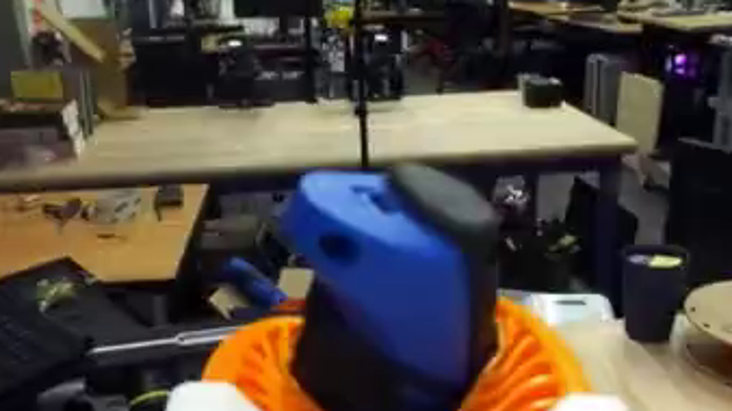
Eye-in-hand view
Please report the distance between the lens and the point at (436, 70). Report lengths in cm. Looks like 570.3 centimetres.
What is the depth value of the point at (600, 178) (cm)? 255.1 centimetres, roughly.
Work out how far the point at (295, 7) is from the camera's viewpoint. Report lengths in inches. About 189.9 inches from the camera.
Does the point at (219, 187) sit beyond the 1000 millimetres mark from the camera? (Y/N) Y
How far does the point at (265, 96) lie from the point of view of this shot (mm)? 3522 millimetres or so.
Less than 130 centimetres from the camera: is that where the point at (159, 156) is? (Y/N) N
